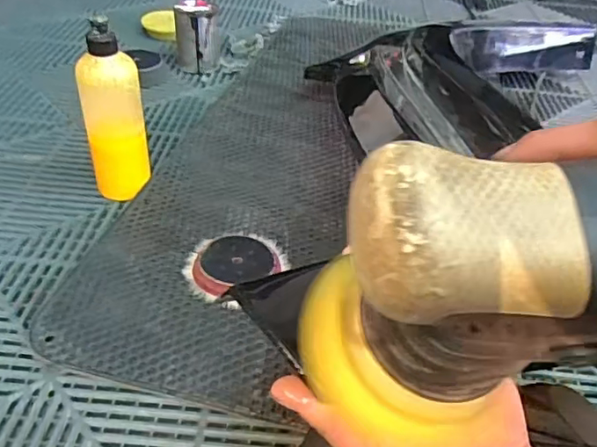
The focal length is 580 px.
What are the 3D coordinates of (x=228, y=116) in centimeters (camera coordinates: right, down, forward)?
(-10.1, -15.6, 85.0)

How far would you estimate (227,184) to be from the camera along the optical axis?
0.735m

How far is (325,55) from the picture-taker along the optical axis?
102.9 centimetres

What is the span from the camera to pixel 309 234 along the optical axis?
670 millimetres

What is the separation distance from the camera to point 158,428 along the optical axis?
0.488m

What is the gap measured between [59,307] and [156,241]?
0.119 m

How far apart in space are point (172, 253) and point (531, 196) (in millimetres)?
486

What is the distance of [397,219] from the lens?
176 mm

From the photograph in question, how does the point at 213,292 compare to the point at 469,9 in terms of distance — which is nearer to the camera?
the point at 213,292

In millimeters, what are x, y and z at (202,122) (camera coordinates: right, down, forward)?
(-136, -144, 838)

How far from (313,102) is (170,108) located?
21.9 cm

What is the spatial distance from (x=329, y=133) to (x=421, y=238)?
659 millimetres

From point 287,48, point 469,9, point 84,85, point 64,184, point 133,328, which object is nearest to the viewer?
point 133,328

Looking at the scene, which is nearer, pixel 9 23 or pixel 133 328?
pixel 133 328

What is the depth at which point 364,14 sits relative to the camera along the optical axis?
4.089ft

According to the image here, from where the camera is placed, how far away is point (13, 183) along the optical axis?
73.2 cm

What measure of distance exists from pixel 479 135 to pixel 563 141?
305 mm

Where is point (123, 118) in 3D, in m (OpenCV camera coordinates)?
(-0.194, -0.116, 0.659)

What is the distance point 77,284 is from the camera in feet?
1.926

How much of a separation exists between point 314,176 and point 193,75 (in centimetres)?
34.2

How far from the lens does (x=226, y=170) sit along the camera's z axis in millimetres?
762

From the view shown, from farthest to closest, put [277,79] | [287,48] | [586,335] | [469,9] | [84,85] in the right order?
[469,9], [287,48], [277,79], [84,85], [586,335]

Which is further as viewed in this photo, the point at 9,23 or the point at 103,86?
the point at 9,23
